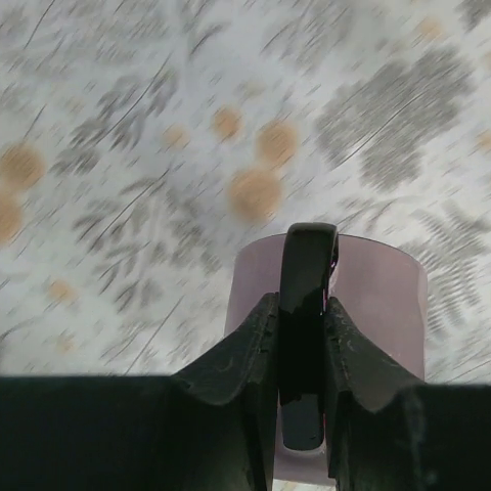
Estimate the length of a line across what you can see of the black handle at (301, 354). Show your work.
True size ≈ 6.6 cm
Edges: (294, 449), (312, 223)
Size in pixels = √((312 − 294)² + (449 − 223)²) = 227 px
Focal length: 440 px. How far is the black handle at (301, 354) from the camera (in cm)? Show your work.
Depth = focal length × true size ÷ size in pixels = 440 × 6.6 ÷ 227 = 12.8 cm
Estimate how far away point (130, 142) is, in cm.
30.5
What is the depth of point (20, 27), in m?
0.282
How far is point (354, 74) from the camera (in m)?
0.322
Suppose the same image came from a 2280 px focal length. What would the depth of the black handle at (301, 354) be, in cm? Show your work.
Depth = focal length × true size ÷ size in pixels = 2280 × 6.6 ÷ 227 = 66.3 cm
